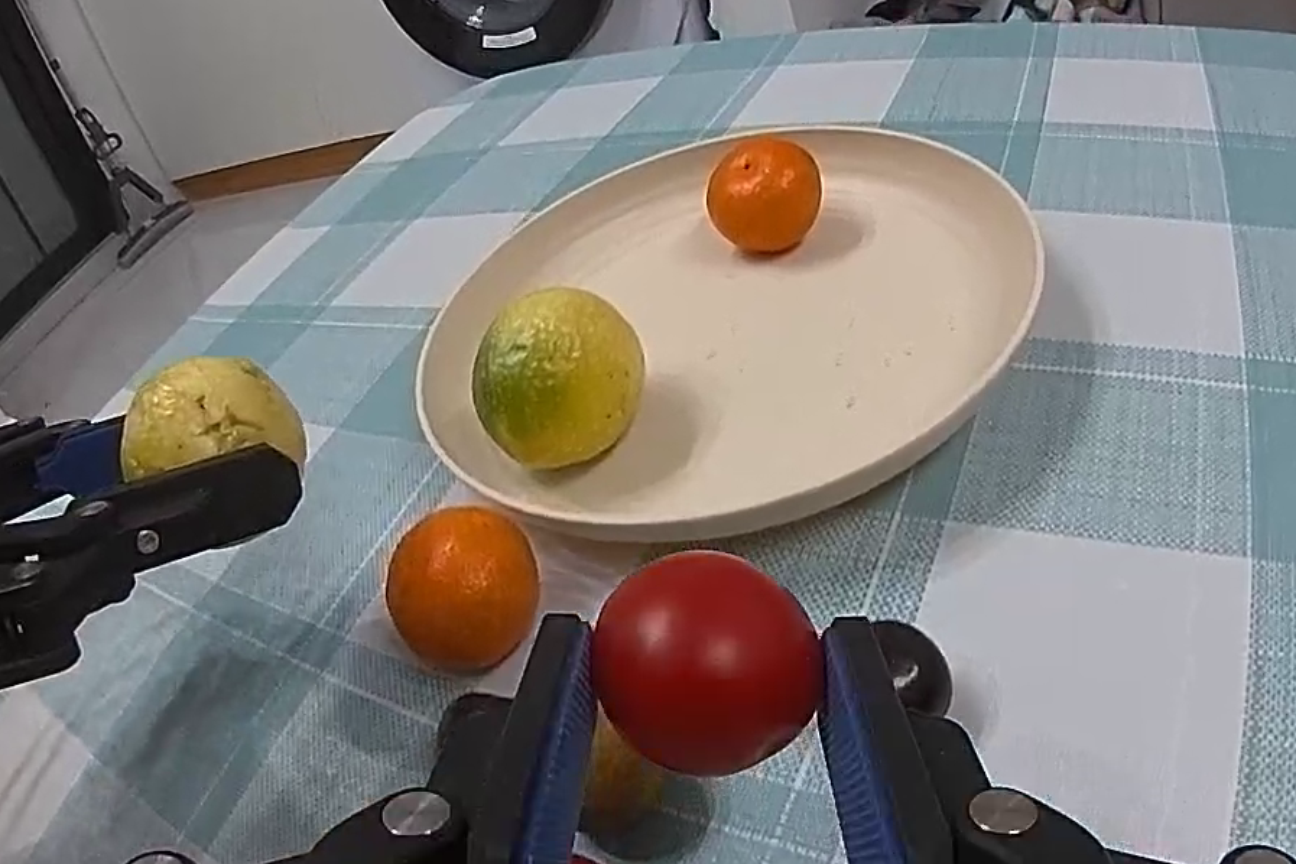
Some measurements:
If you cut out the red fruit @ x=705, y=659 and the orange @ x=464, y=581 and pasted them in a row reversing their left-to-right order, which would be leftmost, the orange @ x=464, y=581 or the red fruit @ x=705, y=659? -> The red fruit.
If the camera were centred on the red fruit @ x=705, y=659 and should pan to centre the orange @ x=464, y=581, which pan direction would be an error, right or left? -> Right.
